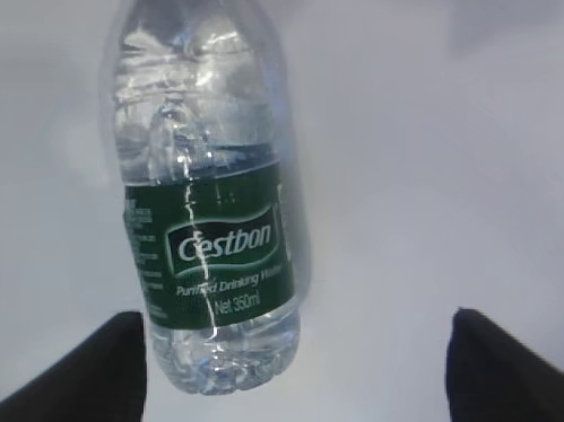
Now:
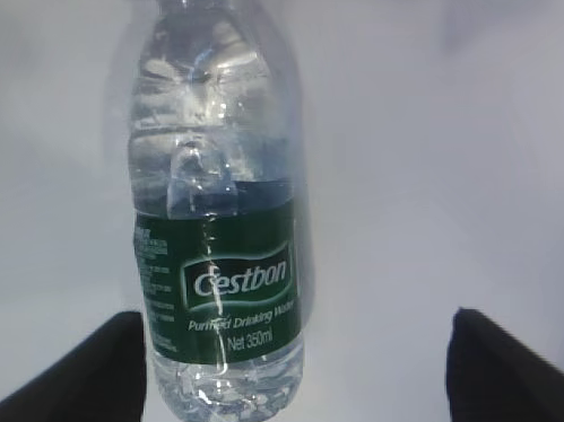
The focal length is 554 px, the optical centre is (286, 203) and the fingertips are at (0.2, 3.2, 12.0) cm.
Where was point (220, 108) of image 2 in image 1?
[198, 76]
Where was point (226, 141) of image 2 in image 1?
[205, 107]
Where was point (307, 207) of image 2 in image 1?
[300, 186]
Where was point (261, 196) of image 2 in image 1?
[242, 160]
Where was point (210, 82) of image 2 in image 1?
[188, 52]
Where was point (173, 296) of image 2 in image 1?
[160, 263]
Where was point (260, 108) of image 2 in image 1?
[239, 76]
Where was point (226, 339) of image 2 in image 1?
[213, 302]
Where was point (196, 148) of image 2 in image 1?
[175, 115]
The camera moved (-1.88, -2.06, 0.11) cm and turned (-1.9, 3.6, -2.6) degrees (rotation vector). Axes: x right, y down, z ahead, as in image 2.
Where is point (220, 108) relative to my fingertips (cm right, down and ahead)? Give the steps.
In image 1: (198, 76)
Lens distortion: small
Corrected for the turn = (198, 76) rotated by (1.9, -3.6, 2.6) degrees = (167, 50)
Parallax in y = 50 - 108 = -58 px
Pixels from centre = 50 - 203 = -153 px
Depth = (focal length × move down - pixels from centre × move ahead) / parallax = (554 × (-2.06) - (-153) × 0.11) / (-58) = (-1141.24 - (-16.83)) / (-58) = -1124.41 / (-58) = 19.4 cm
Right of the camera = (x - centre x) × depth / focal length = (220 - 286) × 19.4 / 554 = -2.3 cm
Down from the camera = (y - centre y) × depth / focal length = (108 - 203) × 19.4 / 554 = -3.3 cm
Offset = (right, down, depth) - fingertips = (-2.3, -3.3, 19.4) - (0.2, 3.2, 12.0) = (-2.5, -6.5, 7.4) cm
Is that point where the fingertips would close? no
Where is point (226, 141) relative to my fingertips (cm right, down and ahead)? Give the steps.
In image 1: (205, 107)
Lens distortion: small
Corrected for the turn = (205, 107) rotated by (1.9, -3.6, 2.6) degrees = (173, 82)
Parallax in y = 82 - 141 = -59 px
Pixels from centre = 82 - 203 = -121 px
Depth = (focal length × move down - pixels from centre × move ahead) / parallax = (554 × (-2.06) - (-121) × 0.11) / (-59) = (-1141.24 - (-13.31)) / (-59) = -1127.93 / (-59) = 19.1 cm
Right of the camera = (x - centre x) × depth / focal length = (226 - 286) × 19.1 / 554 = -2.1 cm
Down from the camera = (y - centre y) × depth / focal length = (141 - 203) × 19.1 / 554 = -2.1 cm
Offset = (right, down, depth) - fingertips = (-2.1, -2.1, 19.1) - (0.2, 3.2, 12.0) = (-2.3, -5.3, 7.1) cm
Is that point where the fingertips would close? no
